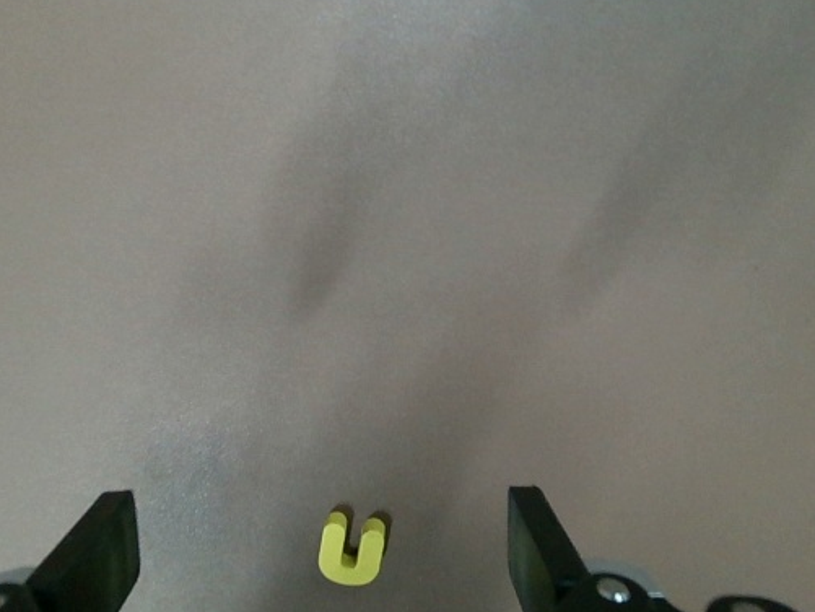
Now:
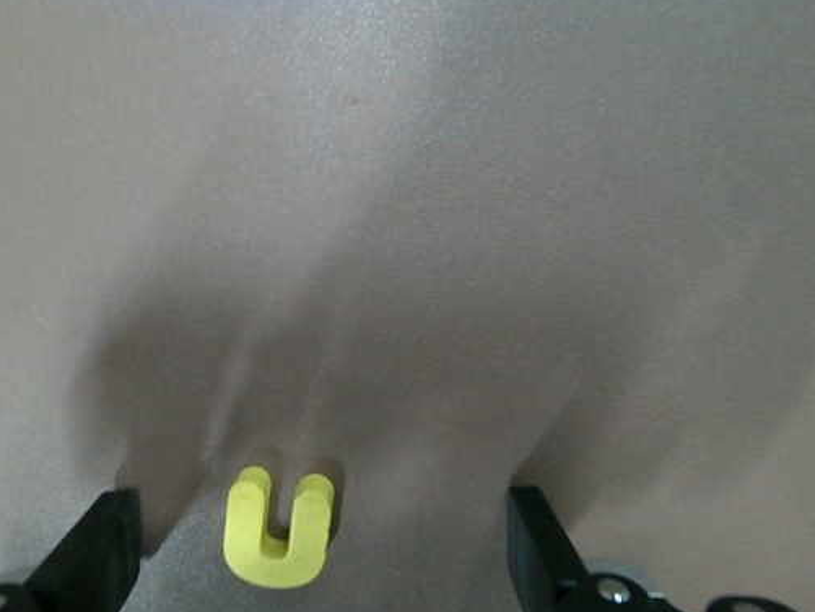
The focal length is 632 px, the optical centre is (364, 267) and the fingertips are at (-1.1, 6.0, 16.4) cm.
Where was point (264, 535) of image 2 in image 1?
[342, 552]
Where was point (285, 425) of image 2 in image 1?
[354, 469]
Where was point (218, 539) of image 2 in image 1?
[315, 553]
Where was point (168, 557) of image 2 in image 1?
[276, 559]
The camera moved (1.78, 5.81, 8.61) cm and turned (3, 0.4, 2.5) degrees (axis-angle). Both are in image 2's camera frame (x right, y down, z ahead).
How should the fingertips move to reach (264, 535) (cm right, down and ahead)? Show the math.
In image 1: (342, 552)
Lens distortion: small
Corrected for the turn = (342, 552) rotated by (-3, -0.4, -2.5) degrees = (350, 594)
Parallax in x = 350 − 264 = 86 px
Pixels from centre = 350 − 364 = -14 px
Depth = (focal length × move right − pixels from centre × move ahead) / parallax = (632 × 1.78 − (-14) × 8.61) / 86 = (1124.96 − (-120.54)) / 86 = 1245.5 / 86 = 14.5 cm
Right of the camera = (x − centre x) × depth / focal length = (264 − 364) × 14.5 / 632 = -2.3 cm
Down from the camera = (y − centre y) × depth / focal length = (535 − 267) × 14.5 / 632 = 6.1 cm
Offset = (right, down, depth) − fingertips = (-2.3, 6.1, 14.5) − (-1.1, 6.0, 16.4) = (-1.2, 0.1, -1.9) cm
Between the fingers? yes
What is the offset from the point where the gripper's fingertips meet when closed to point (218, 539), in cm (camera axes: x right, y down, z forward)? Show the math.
In image 1: (315, 553)
Lens distortion: small
Corrected for the turn = (315, 553) rotated by (-3, -0.4, -2.5) degrees = (323, 596)
Parallax in x = 323 − 218 = 105 px
Pixels from centre = 323 − 364 = -41 px
Depth = (focal length × move right − pixels from centre × move ahead) / parallax = (632 × 1.78 − (-41) × 8.61) / 105 = (1124.96 − (-353.01)) / 105 = 1477.97 / 105 = 14.1 cm
Right of the camera = (x − centre x) × depth / focal length = (218 − 364) × 14.1 / 632 = -3.3 cm
Down from the camera = (y − centre y) × depth / focal length = (539 − 267) × 14.1 / 632 = 6.1 cm
Offset = (right, down, depth) − fingertips = (-3.3, 6.1, 14.1) − (-1.1, 6.0, 16.4) = (-2.2, 0.1, -2.3) cm
Between the fingers? maybe
